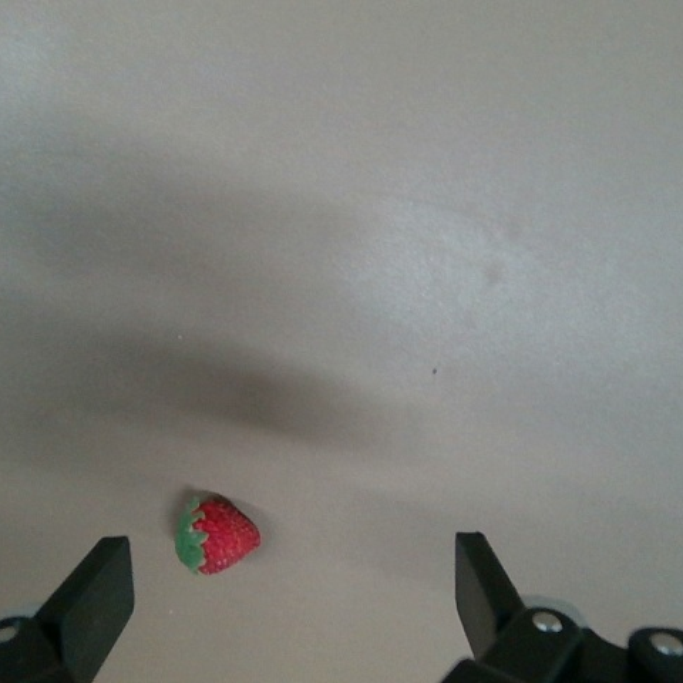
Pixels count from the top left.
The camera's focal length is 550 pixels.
Query: How wide must the gripper open to fit around the small red strawberry located at x=215, y=537 (mm)?
Result: 31
